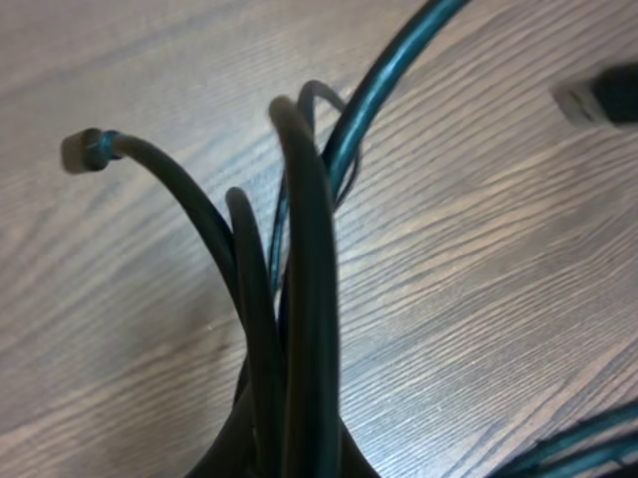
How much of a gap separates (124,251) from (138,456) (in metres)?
0.137

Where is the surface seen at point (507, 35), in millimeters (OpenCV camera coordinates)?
(155, -169, 366)

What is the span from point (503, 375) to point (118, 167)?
32.1 centimetres

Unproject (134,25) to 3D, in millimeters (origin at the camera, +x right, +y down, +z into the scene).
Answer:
(-135, -157, 308)

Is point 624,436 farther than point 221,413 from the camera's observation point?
Yes

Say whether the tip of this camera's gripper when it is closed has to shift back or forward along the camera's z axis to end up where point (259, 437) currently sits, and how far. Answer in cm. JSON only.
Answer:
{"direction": "back", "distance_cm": 3.2}

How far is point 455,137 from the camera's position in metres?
0.347

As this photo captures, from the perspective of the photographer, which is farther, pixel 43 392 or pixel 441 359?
pixel 441 359

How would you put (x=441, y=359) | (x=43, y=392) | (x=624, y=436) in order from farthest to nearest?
(x=624, y=436), (x=441, y=359), (x=43, y=392)

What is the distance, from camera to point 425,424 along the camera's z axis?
0.318m

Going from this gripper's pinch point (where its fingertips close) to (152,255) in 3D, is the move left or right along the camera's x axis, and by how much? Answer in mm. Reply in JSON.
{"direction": "left", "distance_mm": 109}

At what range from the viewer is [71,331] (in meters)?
0.279

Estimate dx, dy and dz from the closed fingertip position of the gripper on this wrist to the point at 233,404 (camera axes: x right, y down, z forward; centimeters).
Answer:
(-5.2, 8.0, 19.8)

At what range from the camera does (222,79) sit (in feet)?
1.037

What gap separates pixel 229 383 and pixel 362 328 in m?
0.102

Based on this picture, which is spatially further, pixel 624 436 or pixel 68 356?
pixel 624 436

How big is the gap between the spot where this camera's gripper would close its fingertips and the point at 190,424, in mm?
228

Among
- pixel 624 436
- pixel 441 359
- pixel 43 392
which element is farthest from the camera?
pixel 624 436

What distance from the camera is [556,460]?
33.4 cm

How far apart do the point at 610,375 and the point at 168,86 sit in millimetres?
405

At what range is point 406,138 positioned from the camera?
0.339 m

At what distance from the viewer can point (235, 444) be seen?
6.1 centimetres

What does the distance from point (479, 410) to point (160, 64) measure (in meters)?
0.348

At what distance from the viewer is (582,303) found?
35.3 centimetres

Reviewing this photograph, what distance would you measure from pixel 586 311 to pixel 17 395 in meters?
0.419

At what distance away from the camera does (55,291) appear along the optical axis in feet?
0.915

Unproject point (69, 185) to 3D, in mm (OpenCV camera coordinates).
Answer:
(-172, -37, 288)
